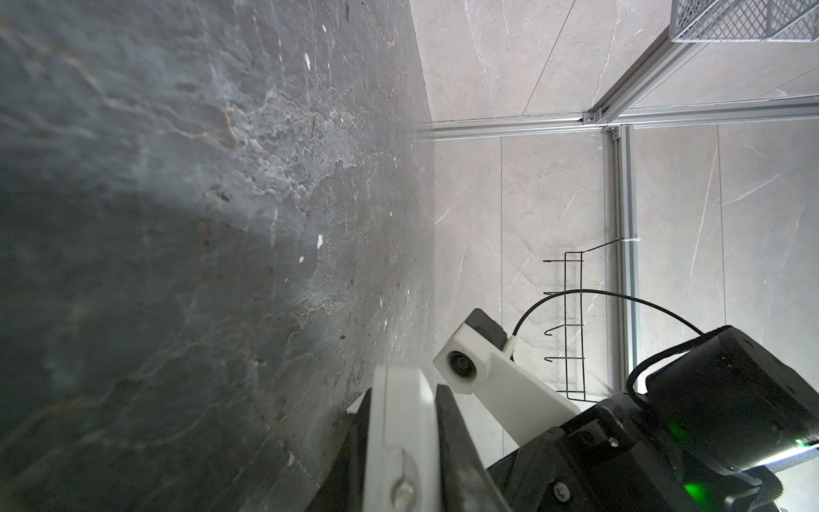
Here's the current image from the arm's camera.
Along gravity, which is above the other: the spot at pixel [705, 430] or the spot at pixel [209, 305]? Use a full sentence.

The one that's higher is the spot at pixel [705, 430].

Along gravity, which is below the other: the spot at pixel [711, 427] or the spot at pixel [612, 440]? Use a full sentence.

Of the spot at pixel [711, 427] and the spot at pixel [612, 440], the spot at pixel [612, 440] is lower.

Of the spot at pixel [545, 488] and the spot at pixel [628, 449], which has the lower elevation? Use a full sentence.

Of the spot at pixel [545, 488] and the spot at pixel [628, 449], the spot at pixel [545, 488] is lower.

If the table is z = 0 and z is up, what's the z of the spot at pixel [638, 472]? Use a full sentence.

Measured up from the table, the spot at pixel [638, 472] is at 14.4 cm.

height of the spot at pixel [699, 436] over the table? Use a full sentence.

Measured up from the table, the spot at pixel [699, 436] is at 19.6 cm.

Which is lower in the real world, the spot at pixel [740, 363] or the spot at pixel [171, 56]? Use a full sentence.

Of the spot at pixel [740, 363] and the spot at pixel [171, 56], the spot at pixel [171, 56] is lower.

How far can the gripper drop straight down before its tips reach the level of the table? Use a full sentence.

The tool tip's height over the table is 4.4 cm.

